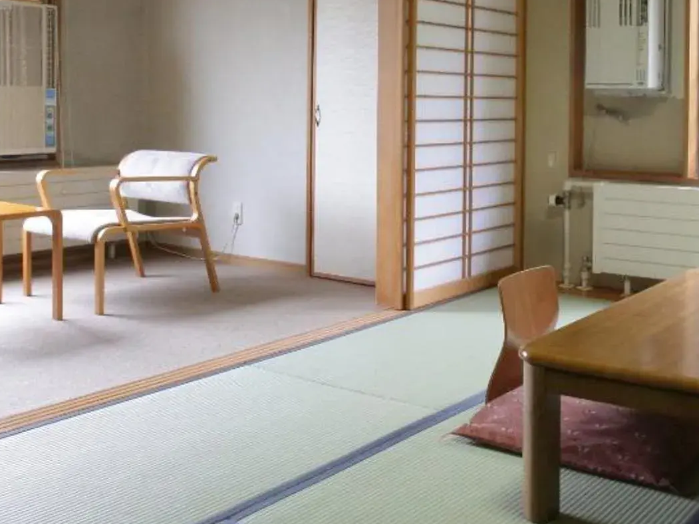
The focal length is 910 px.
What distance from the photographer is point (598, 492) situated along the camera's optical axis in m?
2.54

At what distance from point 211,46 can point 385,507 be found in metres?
4.50

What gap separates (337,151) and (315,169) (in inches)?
8.4

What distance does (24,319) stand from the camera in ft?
15.7

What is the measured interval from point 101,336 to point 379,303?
136cm

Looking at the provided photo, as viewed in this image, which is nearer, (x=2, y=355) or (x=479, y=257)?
(x=2, y=355)

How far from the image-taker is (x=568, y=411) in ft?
9.84

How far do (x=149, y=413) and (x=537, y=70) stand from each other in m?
3.18

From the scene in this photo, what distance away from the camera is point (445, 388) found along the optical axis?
3497 mm

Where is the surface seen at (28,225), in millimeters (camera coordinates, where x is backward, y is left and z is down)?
(-5144, 1679, -223)

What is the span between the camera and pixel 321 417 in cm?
322

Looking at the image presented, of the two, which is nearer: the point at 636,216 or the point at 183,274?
the point at 636,216

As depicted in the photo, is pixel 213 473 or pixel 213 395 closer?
pixel 213 473

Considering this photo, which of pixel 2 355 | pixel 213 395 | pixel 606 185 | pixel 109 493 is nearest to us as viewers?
pixel 109 493

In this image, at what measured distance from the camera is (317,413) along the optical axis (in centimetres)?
326

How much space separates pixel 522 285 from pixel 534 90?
280 cm

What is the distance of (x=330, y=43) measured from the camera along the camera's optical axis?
5576 mm

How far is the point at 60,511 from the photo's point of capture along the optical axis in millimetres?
2586

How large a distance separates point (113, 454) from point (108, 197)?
367 centimetres

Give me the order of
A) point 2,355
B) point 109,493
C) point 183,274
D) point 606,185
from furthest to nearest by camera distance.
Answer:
point 183,274
point 606,185
point 2,355
point 109,493

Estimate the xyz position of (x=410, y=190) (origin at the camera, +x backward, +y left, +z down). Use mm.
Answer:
(-4701, -327, -378)

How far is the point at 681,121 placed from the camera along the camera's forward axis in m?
4.80

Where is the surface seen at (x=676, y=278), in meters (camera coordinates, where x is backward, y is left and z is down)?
(-3.25, -1.20, 0.06)
